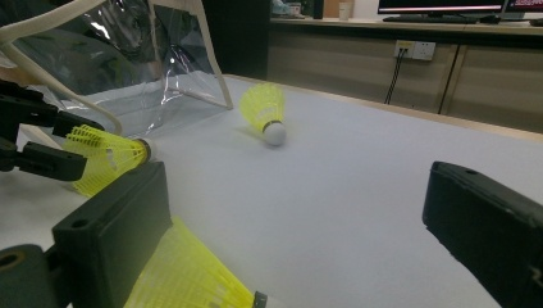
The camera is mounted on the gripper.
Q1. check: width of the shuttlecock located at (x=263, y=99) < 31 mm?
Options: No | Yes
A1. No

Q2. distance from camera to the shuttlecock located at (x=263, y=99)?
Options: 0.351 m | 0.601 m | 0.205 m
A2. 0.351 m

